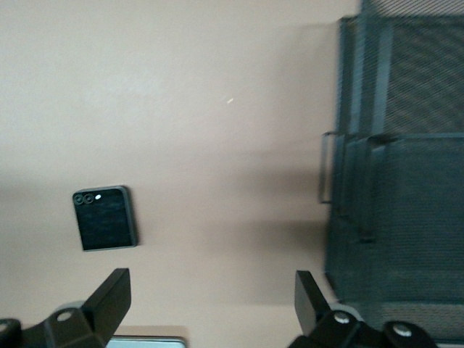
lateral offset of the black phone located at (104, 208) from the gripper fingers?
left by 16.0 centimeters
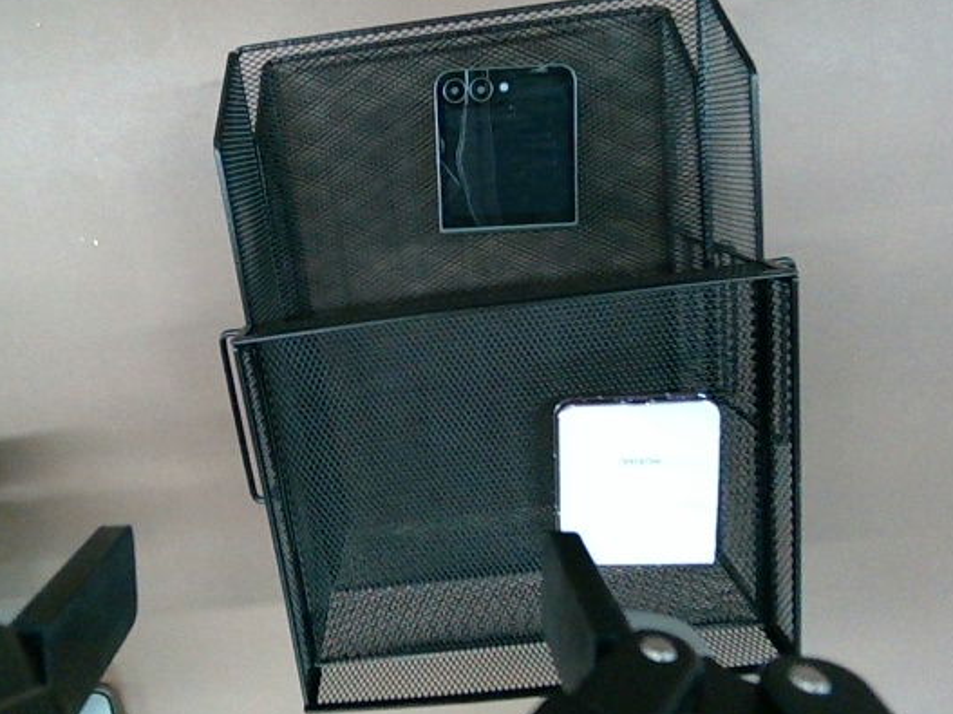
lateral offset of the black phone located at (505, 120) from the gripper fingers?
right by 7.0 centimeters
